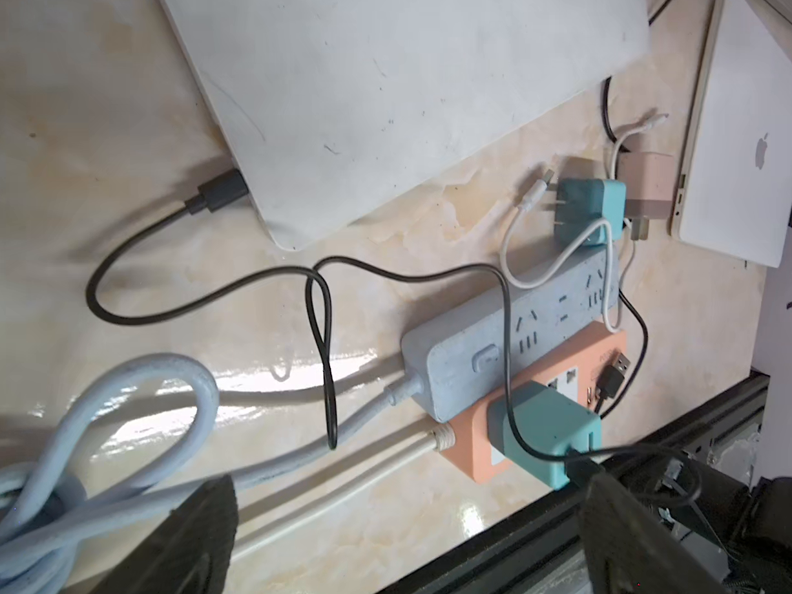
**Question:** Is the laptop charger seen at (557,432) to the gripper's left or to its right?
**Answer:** Right.

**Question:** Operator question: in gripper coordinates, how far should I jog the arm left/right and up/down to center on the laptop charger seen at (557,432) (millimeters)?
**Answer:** 79 millimeters to the right, 81 millimeters down.

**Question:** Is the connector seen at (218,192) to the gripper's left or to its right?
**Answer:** Left.

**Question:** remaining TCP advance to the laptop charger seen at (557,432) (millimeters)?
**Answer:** Roughly 96 millimeters.

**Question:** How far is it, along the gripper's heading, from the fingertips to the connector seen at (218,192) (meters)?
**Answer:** Roughly 0.095 meters.

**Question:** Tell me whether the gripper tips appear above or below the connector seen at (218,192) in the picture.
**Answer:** Below.

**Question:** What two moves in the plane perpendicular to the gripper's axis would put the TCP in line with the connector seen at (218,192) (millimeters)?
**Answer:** 69 millimeters to the left, 37 millimeters up.

